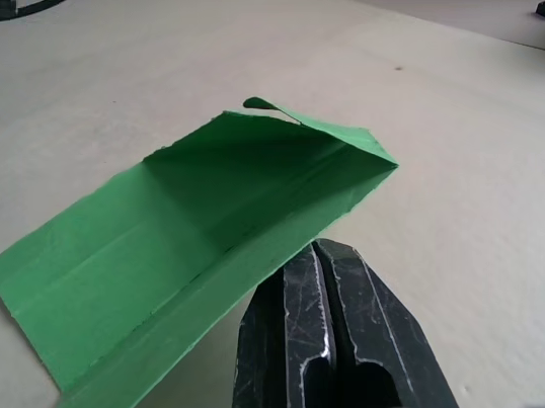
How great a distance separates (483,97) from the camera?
0.18m

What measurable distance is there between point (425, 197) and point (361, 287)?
8.1 centimetres

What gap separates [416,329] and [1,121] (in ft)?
0.83

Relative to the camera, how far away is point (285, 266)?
0.251 feet

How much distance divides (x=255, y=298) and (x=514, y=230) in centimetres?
9.7

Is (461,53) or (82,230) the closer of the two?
(82,230)

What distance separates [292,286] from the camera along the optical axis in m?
0.07

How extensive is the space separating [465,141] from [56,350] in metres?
0.17

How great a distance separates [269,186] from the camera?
15.5 cm

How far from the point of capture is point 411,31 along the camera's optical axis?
0.24 metres

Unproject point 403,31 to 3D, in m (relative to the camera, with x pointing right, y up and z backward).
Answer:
(0.083, 0.109, -0.246)

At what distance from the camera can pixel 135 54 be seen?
10.81 inches

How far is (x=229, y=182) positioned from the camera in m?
0.16

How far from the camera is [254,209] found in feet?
0.48

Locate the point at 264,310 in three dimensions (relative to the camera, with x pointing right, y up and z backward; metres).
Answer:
(-0.001, -0.018, -0.069)

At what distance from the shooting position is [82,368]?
0.12m

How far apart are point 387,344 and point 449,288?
0.06 metres

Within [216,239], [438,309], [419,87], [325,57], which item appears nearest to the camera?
[438,309]

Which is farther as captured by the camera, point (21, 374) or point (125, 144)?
point (125, 144)

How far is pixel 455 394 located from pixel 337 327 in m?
0.05

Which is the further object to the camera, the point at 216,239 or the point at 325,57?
the point at 325,57

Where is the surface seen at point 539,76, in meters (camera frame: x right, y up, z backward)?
(0.132, 0.063, -0.189)

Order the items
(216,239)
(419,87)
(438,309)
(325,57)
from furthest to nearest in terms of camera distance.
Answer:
1. (325,57)
2. (419,87)
3. (216,239)
4. (438,309)
